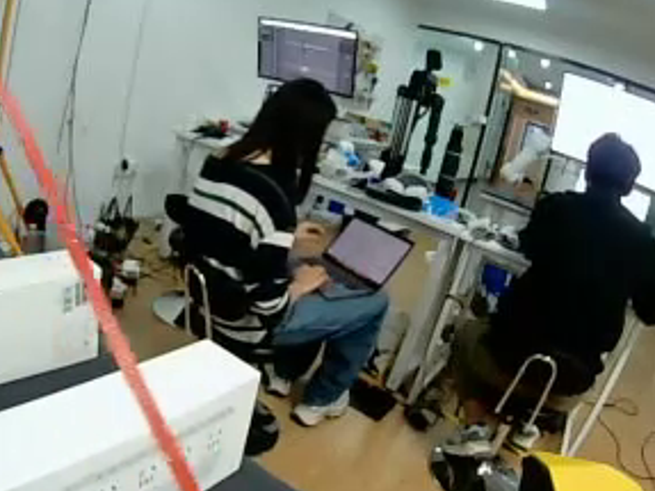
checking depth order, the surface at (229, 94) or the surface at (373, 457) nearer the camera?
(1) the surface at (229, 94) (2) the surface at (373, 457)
2
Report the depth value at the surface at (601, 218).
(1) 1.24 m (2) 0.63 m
1
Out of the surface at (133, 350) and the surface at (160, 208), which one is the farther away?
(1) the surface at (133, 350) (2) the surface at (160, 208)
2
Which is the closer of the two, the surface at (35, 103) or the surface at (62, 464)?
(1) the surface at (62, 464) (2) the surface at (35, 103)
1
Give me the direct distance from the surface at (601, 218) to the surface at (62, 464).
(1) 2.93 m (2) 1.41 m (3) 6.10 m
2
